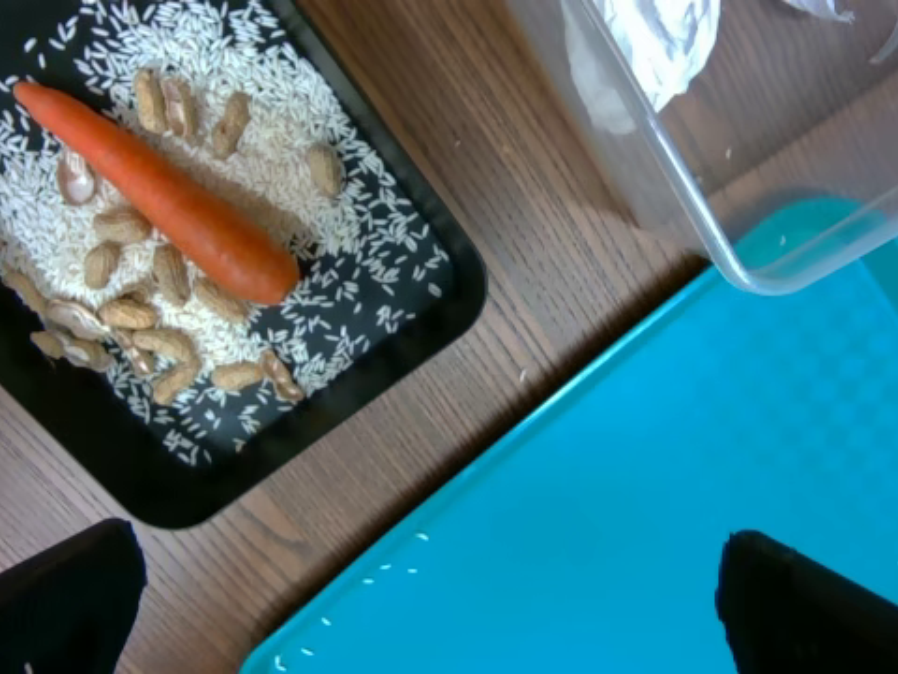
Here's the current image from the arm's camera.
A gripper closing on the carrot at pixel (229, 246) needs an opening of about 2.2 cm.
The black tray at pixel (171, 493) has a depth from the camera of 28.4 cm.
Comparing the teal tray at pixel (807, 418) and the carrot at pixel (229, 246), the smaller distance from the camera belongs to the carrot.
